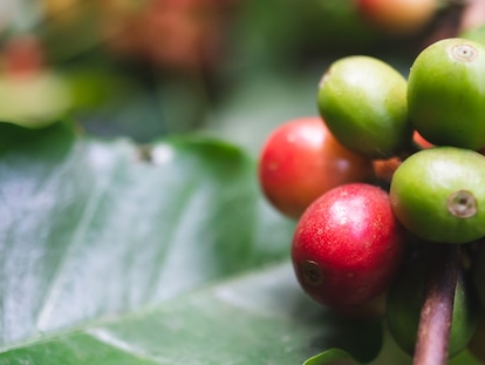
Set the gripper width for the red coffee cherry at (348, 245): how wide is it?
0.013 metres
